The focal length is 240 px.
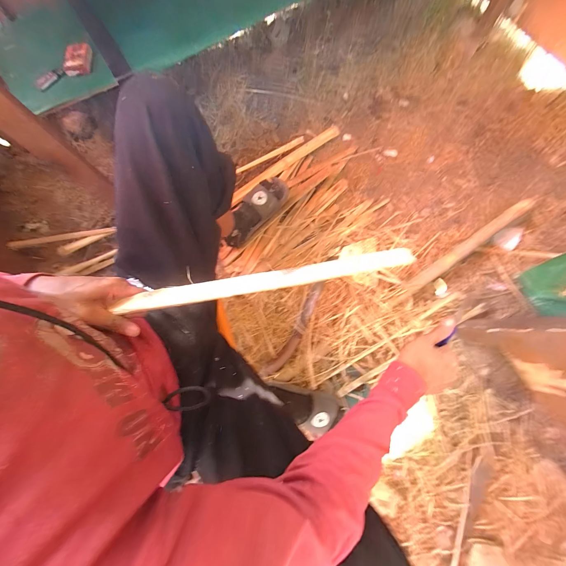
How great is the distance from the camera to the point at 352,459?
28.3 cm

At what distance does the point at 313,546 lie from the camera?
0.221 meters

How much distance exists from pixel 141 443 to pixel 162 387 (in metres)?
0.114

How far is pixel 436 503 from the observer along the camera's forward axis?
615 mm

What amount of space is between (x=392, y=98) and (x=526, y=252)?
0.761 metres

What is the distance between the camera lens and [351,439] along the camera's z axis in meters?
0.300

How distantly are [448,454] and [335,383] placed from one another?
0.336 m

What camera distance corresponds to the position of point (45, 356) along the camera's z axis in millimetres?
187

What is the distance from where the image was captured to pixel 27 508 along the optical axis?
0.121 metres

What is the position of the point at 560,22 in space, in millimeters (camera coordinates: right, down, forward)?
(1148, -1075, 989)

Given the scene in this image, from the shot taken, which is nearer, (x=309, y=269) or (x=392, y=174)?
(x=309, y=269)

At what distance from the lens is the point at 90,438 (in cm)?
17.3

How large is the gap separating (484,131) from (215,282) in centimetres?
121.2

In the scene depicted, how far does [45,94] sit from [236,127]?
525 millimetres

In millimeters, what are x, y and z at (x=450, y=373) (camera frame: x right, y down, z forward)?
(248, 135, 356)

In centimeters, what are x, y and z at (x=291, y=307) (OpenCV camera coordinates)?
(2.8, 7.6, 74.6)

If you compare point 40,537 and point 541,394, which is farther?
point 541,394

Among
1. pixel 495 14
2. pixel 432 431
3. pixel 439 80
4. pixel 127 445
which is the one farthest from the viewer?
pixel 495 14

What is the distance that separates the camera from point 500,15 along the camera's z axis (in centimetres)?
108.4

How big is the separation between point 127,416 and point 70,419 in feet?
0.199

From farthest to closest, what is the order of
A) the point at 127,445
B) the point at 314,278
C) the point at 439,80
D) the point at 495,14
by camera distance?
the point at 495,14 > the point at 439,80 > the point at 314,278 > the point at 127,445

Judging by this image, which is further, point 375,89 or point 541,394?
point 375,89

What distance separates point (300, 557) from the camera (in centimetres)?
21.1
